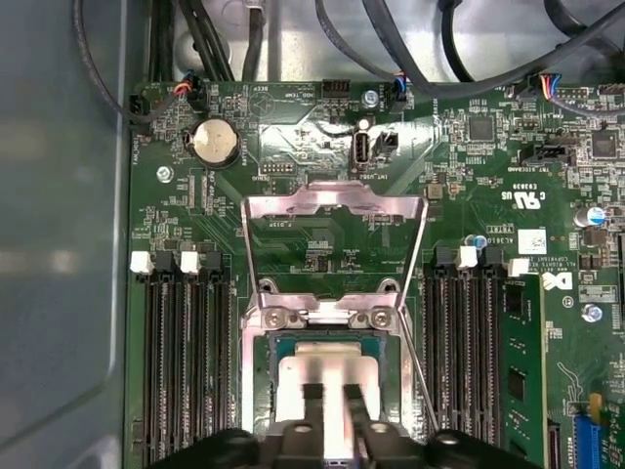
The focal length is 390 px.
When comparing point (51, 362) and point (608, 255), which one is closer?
point (51, 362)

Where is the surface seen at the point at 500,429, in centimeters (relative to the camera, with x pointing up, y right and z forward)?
(-8.3, 8.2, 16.6)

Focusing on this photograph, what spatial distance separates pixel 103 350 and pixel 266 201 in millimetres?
98

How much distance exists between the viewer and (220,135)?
17.3 centimetres

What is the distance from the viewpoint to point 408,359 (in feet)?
0.560

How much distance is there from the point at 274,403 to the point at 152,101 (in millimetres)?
148

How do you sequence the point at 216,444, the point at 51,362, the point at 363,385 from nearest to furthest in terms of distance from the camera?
the point at 216,444 < the point at 51,362 < the point at 363,385

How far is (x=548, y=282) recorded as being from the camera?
0.176 meters

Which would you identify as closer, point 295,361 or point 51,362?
point 51,362

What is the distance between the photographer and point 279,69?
19.5 centimetres

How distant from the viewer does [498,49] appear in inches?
7.69

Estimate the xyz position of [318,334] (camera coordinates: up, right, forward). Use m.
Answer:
(-0.042, 0.004, 0.168)

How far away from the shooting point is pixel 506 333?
16.4 centimetres

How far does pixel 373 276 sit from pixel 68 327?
0.400 feet

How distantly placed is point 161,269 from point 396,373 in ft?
0.362

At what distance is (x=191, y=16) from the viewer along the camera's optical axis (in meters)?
0.190

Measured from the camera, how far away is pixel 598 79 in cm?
19.2

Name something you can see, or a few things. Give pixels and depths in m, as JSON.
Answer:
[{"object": "green stick", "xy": [522, 342], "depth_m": 0.153}, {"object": "motherboard socket", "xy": [266, 392], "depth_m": 0.169}, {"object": "cpu", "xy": [327, 366], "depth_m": 0.165}]
